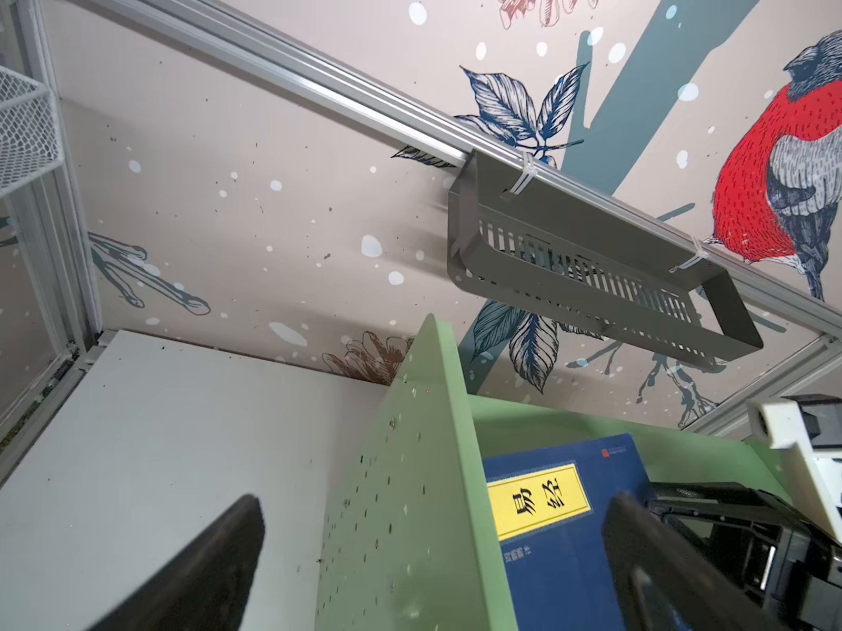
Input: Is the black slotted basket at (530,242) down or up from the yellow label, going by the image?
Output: Up
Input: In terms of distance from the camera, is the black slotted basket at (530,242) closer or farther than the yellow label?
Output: Farther
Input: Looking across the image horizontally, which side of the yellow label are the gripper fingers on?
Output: Left
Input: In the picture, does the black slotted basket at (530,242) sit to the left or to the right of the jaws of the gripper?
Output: Right
